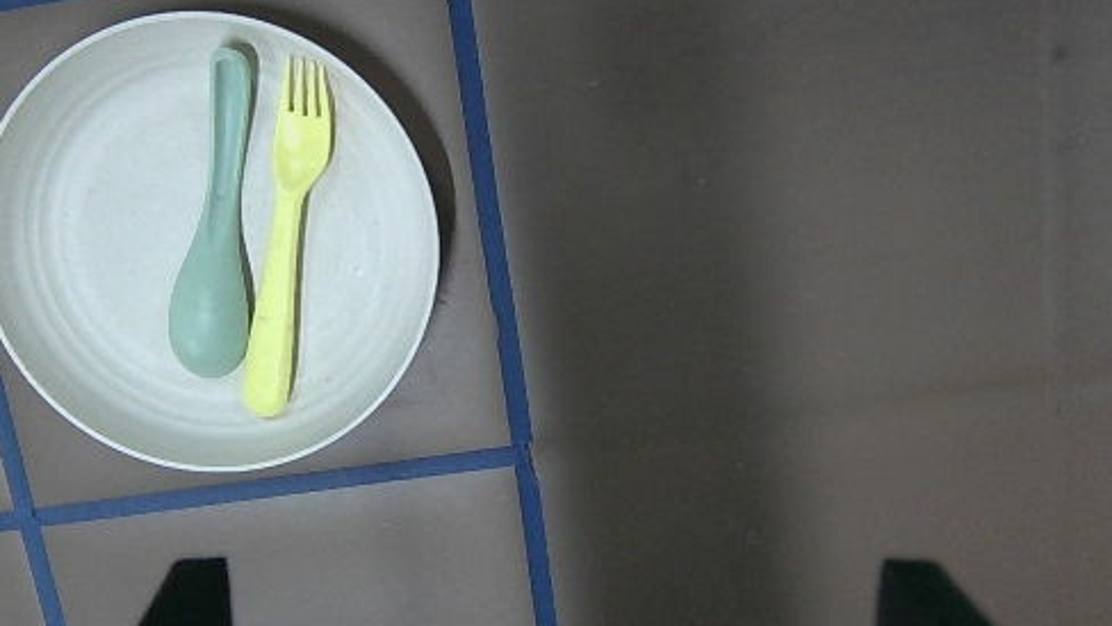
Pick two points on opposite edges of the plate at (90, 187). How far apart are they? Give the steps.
Physical size: about 20.7 cm
Edges: (206, 12), (206, 470)
Size in the image = 470 - 12 = 458 px
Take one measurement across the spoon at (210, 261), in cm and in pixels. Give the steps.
Physical size: about 14.7 cm
Edges: (208, 376), (214, 51)
Size in the image = sqrt((214 - 208)^2 + (376 - 51)^2) = 325 px
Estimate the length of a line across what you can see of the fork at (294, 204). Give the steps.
Physical size: about 16.2 cm
Edges: (268, 416), (312, 61)
Size in the image = sqrt((312 - 268)^2 + (416 - 61)^2) = 358 px
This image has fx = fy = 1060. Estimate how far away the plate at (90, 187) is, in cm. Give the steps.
Depth = focal length * physical size / size in the image = 1060 * 20.7 / 458 = 47.9 cm
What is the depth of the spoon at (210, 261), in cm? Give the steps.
Depth = focal length * physical size / size in the image = 1060 * 14.7 / 325 = 47.9 cm
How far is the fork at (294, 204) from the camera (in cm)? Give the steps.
Depth = focal length * physical size / size in the image = 1060 * 16.2 / 358 = 48.0 cm
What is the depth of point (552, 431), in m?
0.490
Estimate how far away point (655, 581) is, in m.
0.503
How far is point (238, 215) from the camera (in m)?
0.471
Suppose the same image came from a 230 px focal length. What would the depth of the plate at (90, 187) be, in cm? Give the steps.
Depth = focal length * physical size / size in the image = 230 * 20.7 / 458 = 10.4 cm
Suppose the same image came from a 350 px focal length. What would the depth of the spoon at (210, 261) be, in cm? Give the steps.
Depth = focal length * physical size / size in the image = 350 * 14.7 / 325 = 15.8 cm
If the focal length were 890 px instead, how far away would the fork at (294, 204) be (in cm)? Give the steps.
Depth = focal length * physical size / size in the image = 890 * 16.2 / 358 = 40.3 cm
